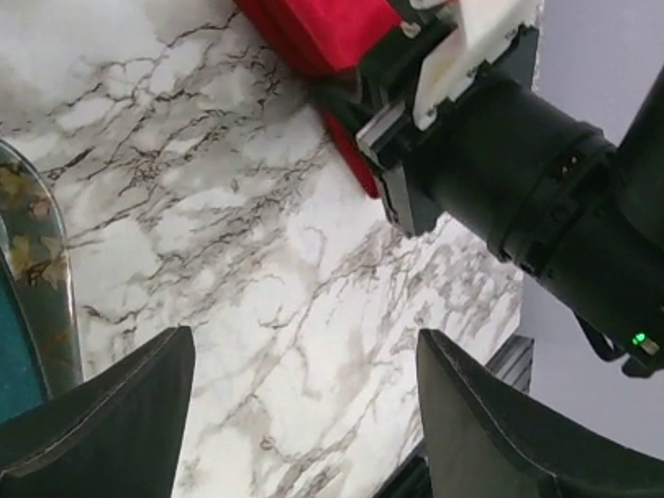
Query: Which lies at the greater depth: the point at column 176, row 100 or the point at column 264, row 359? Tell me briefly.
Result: The point at column 264, row 359 lies farther out.
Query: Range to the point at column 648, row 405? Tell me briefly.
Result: 29.8 inches, roughly.
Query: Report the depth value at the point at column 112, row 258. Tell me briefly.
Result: Depth: 9.9 inches.
